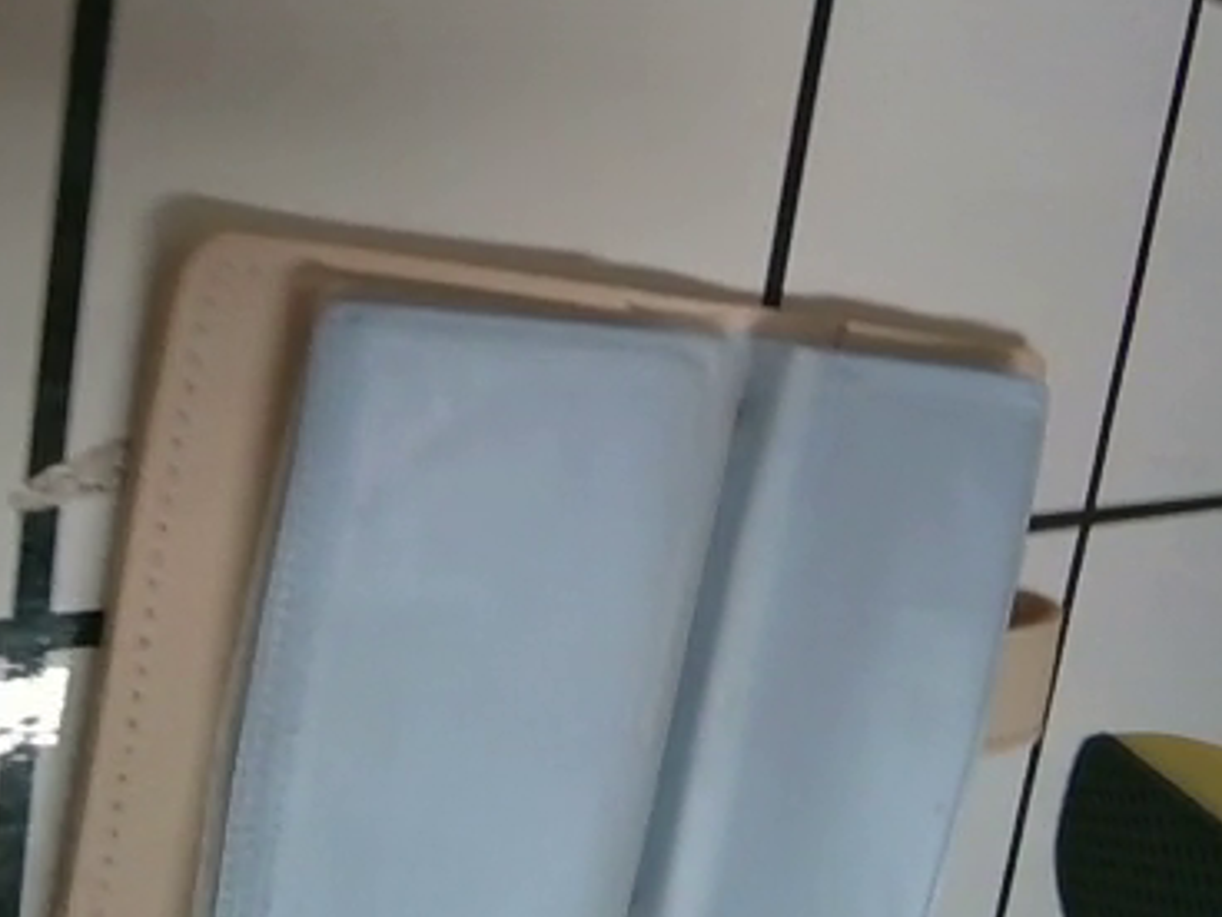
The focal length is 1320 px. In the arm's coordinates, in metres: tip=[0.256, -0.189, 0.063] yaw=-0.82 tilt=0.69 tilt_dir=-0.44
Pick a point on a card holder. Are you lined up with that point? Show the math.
Card holder: pixel (552, 672)
Spot straight below the gripper: (188, 560)
Error right in the picture ≈ 0.043 m
Error up in the picture ≈ -0.024 m
Picture right, in the arm's axes = (cos(yaw), sin(yaw)) = (cos(-0.82), sin(-0.82)) = (0.682, -0.731)
Picture up, in the arm's axes = (-sin(yaw), cos(yaw)) = (0.731, 0.682)
Move = error right × picture right + error up × picture up = 0.043 × (0.682, -0.731) + (-0.024) × (0.731, 0.682) = (0.012, -0.048) m
New position = tip + move = (0.256, -0.189) + (0.012, -0.048) = (0.268, -0.237) m
Distance to move = √(0.012² + (-0.048)²) = 0.049 m
Lined up (within 0.02 m)? 0.049 ≥ 0.02, so no
